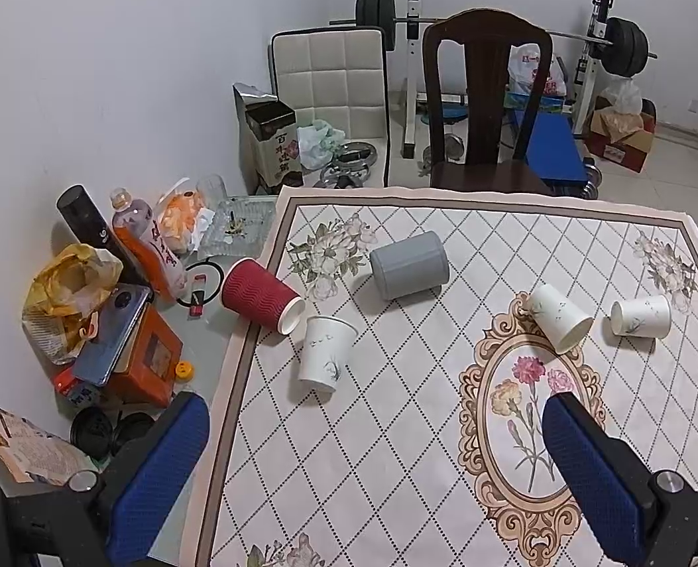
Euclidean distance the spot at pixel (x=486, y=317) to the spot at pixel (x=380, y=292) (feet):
0.5
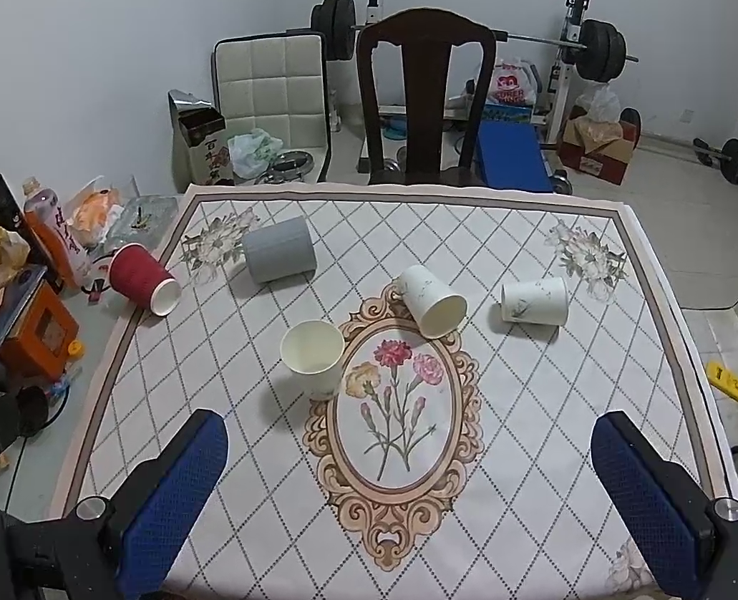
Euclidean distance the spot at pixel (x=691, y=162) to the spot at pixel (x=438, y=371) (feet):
9.5
